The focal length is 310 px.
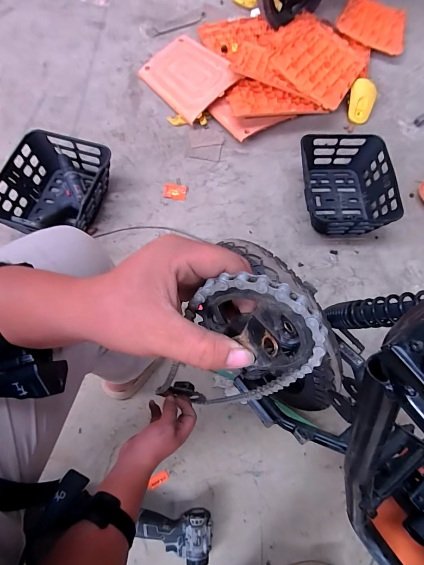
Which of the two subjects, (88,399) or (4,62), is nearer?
(88,399)

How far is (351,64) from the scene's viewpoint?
4.071 ft

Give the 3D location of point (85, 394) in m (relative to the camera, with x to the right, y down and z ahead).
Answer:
(-0.316, 0.291, 0.766)

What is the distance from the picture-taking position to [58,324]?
8.80 inches

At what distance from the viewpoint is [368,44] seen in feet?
4.38

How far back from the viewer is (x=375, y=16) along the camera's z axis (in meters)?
1.41

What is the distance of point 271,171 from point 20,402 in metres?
0.98

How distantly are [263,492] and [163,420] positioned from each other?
410mm

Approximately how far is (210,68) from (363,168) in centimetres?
63.4

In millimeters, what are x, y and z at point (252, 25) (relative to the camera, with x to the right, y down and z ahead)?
(173, -1022, 1428)

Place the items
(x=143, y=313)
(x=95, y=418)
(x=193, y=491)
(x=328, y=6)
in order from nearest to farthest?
(x=143, y=313) → (x=193, y=491) → (x=95, y=418) → (x=328, y=6)

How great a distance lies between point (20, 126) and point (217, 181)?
0.66 metres

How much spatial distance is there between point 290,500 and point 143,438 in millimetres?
462

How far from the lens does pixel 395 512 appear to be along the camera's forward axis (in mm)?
483

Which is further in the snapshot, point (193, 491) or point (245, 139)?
point (245, 139)

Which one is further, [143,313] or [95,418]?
[95,418]

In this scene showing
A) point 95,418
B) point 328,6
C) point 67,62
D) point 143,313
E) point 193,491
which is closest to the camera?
point 143,313

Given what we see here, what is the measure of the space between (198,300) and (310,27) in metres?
1.51

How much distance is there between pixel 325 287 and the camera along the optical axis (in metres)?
0.89

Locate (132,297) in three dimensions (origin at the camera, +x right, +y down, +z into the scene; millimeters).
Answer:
(-48, 12, 196)

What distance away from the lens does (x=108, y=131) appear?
1.14 meters

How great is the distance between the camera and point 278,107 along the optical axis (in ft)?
3.65

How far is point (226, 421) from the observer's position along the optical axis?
2.429 ft
